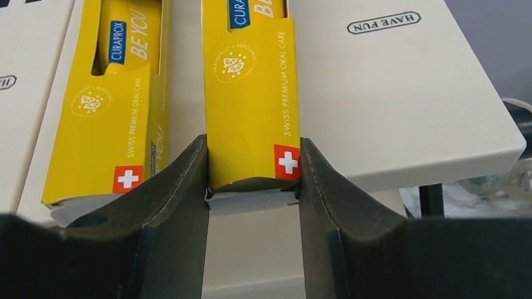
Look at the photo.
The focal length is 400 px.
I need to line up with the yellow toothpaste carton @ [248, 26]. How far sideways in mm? left: 4
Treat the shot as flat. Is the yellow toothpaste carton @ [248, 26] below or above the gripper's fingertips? Above
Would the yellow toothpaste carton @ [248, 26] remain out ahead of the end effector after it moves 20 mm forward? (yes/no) Yes
